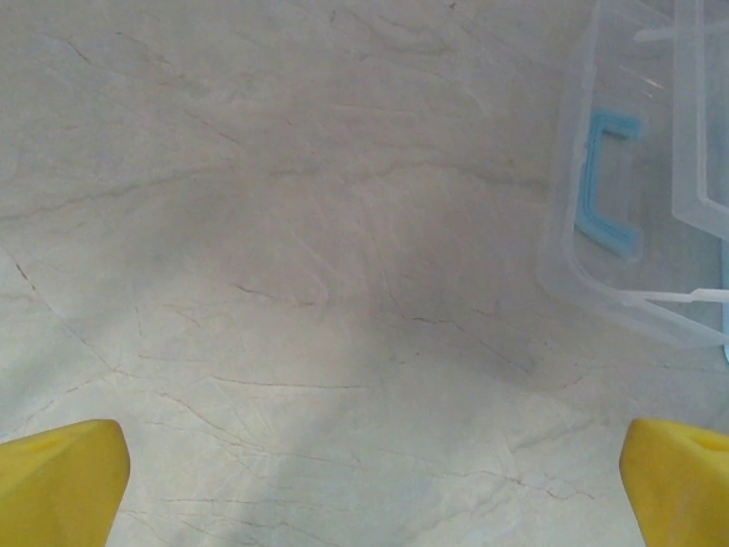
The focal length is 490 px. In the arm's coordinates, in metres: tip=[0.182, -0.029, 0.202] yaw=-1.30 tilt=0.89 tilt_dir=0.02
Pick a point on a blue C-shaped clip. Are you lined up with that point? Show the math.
Blue C-shaped clip: at (592, 179)
Where the gripper would land if lowered straight down: (269, 463)
Error right in the image ≈ 0.239 m
Error up in the image ≈ 0.210 m
Image right, in the arm's axes = (cos(yaw), sin(yaw)) = (cos(-1.30), sin(-1.30)) = (0.267, -0.964)
Image up, in the arm's axes = (-sin(yaw), cos(yaw)) = (0.964, 0.267)
Move = error right × image right + error up × image up = 0.239 × (0.267, -0.964) + 0.210 × (0.964, 0.267) = (0.266, -0.174) m
Target = tip + move = (0.182, -0.029) + (0.266, -0.174) = (0.448, -0.203) m
Distance to move = √(0.266² + (-0.174)²) = 0.318 m
Lined up (within 0.02 m)? 0.318 ≥ 0.02, so no
